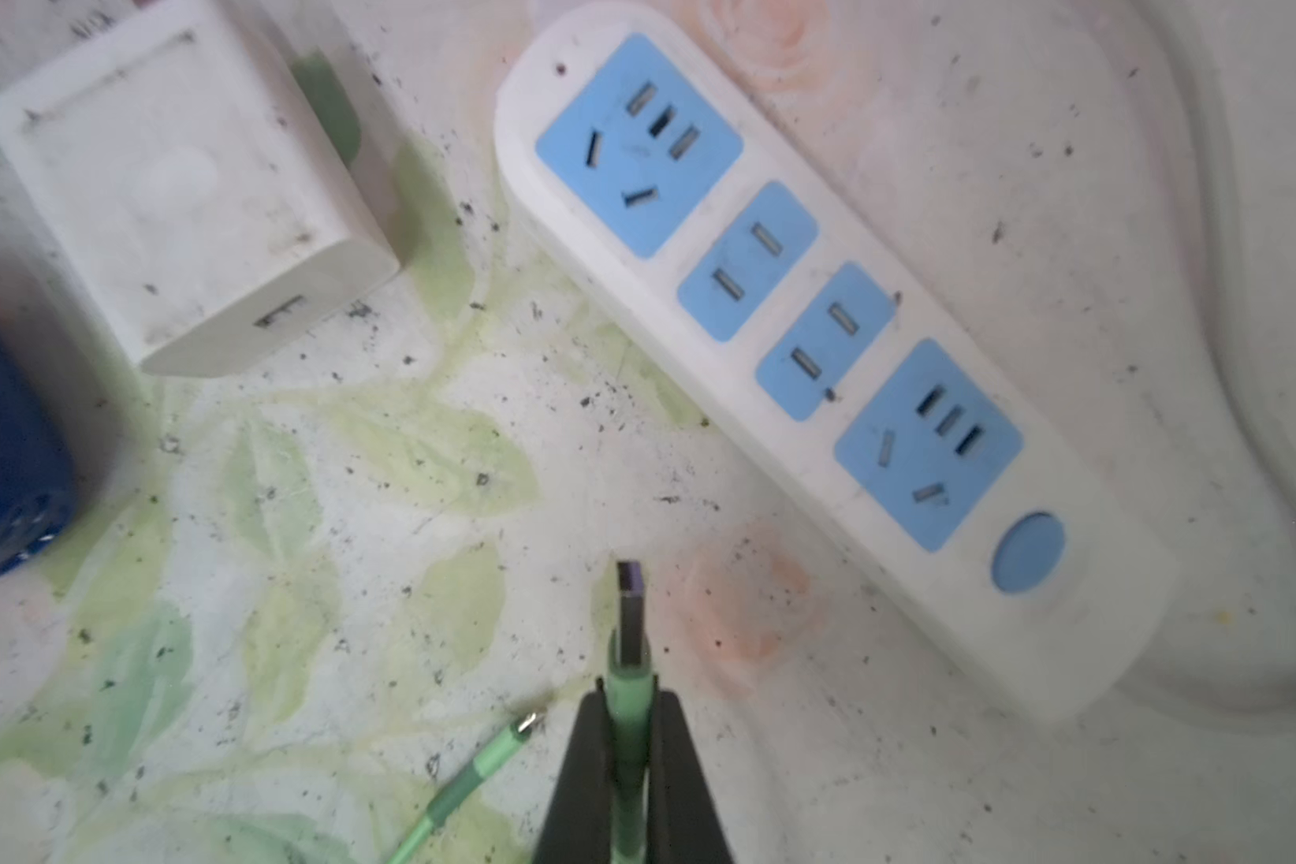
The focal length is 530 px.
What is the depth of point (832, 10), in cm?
15.2
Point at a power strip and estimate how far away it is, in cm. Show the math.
Pixel: (814, 329)
Opposite edges: (528, 48), (1121, 675)
Apparent size = √((1121 − 528)² + (675 − 48)²) = 863 px
Physical size ≈ 19.5 cm
Depth = focal length × physical size ÷ apparent size = 530 × 19.5 ÷ 863 = 12.0 cm
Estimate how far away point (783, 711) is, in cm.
15.2
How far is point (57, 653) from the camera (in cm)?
13.7
